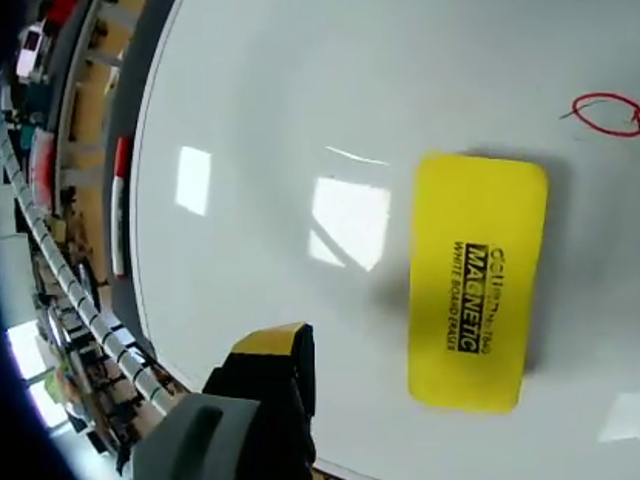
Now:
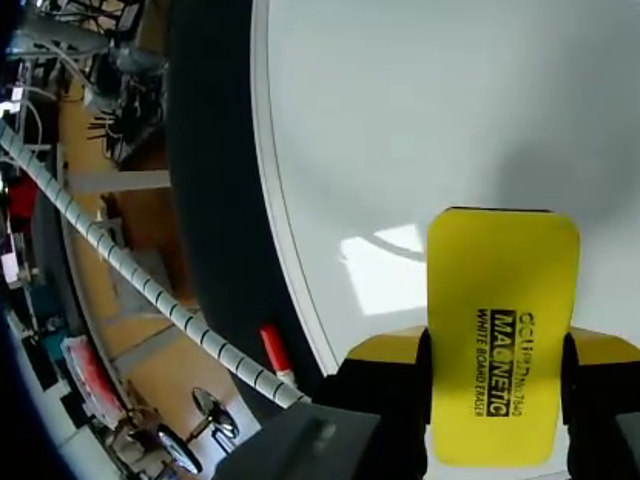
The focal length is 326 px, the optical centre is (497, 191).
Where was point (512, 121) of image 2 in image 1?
[286, 7]
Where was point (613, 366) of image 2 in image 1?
on the gripper
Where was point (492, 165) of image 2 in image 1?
[255, 42]
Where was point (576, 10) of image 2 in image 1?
out of view
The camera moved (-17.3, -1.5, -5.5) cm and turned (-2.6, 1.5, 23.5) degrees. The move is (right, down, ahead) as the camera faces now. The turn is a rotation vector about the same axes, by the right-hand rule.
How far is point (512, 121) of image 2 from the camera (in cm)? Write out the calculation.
Same point in image 1: (286, 7)
Lens distortion: too large to triangulate
Estimated depth ~ 18.8 cm
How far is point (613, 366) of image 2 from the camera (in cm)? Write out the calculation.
Same point in image 1: it moves with the camera, so can't triangulate
Estimated depth ~ 7.7 cm
